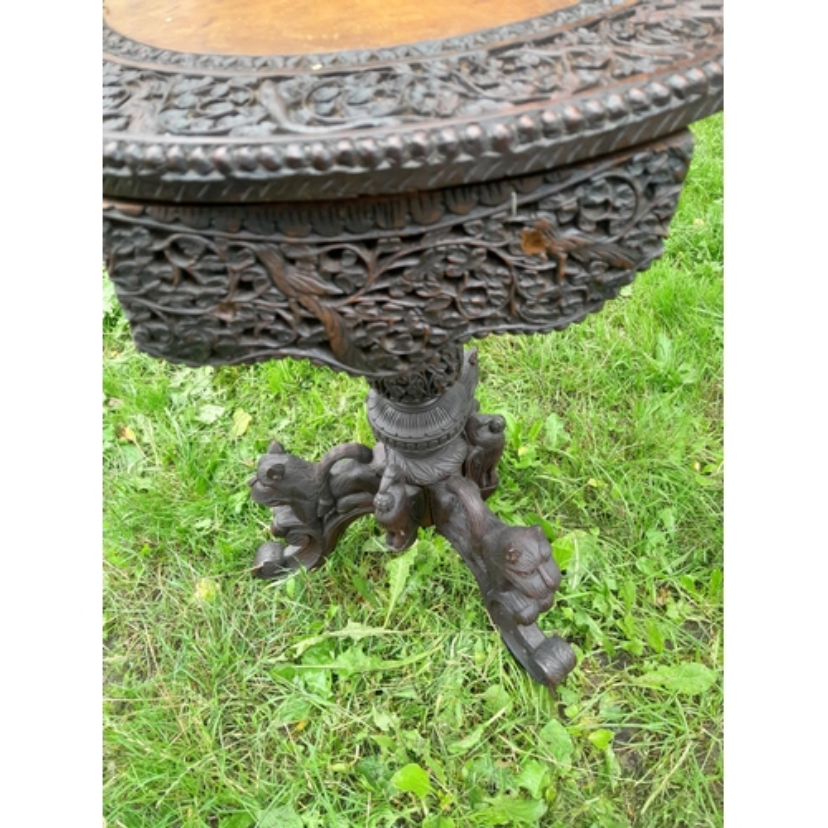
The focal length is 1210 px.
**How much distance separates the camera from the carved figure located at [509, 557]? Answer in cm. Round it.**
About 131 cm.

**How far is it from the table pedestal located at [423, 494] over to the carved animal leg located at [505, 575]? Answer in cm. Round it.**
It's about 14 cm.

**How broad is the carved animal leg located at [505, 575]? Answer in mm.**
89 mm

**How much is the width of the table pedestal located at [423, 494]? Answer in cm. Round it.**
41 cm, roughly.

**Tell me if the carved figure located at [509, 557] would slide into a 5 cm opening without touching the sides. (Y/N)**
N.

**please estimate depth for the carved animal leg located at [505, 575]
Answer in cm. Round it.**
Roughly 132 cm from the viewpoint.

